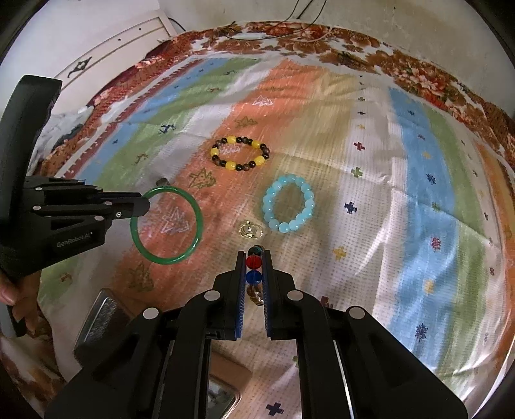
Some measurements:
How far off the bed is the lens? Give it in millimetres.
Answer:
197 mm
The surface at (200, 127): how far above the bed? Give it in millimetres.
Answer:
0 mm
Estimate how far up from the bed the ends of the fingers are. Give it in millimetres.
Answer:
66 mm
